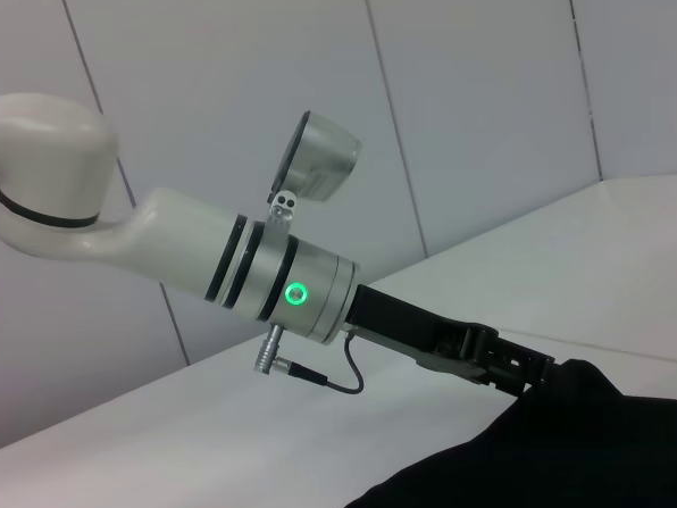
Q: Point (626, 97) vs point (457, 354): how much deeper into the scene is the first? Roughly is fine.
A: 27 in
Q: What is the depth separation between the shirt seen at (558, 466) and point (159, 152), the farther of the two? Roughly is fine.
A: 17 in
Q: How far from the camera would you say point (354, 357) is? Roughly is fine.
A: 29 in
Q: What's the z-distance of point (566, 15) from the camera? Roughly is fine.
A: 46 in
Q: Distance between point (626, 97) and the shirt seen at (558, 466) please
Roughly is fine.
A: 35 in
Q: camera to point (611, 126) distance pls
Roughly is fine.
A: 47 in
